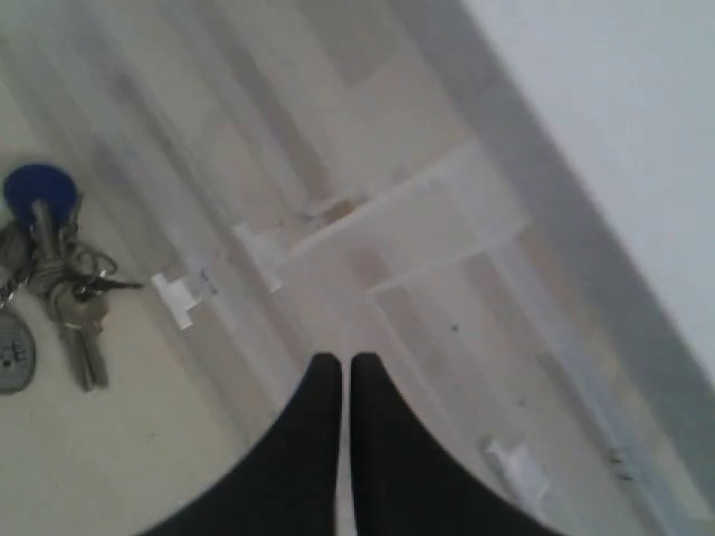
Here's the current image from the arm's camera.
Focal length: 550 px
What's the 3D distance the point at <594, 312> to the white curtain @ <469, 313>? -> no white curtain in this image
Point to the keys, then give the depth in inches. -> <45, 280>, 10.0 inches
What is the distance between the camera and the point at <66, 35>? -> approx. 9.8 inches
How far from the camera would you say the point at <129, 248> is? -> approx. 11.1 inches
